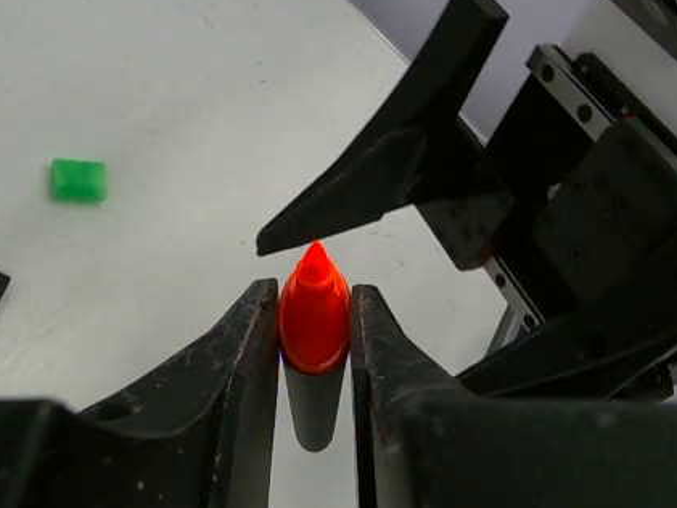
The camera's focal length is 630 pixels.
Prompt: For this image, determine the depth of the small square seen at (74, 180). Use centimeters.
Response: 39 cm.

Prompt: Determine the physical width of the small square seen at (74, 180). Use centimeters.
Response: 3 cm.

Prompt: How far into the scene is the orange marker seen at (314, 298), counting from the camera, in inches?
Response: 5 in.

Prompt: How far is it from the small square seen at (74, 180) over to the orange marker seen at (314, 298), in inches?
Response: 12 in.

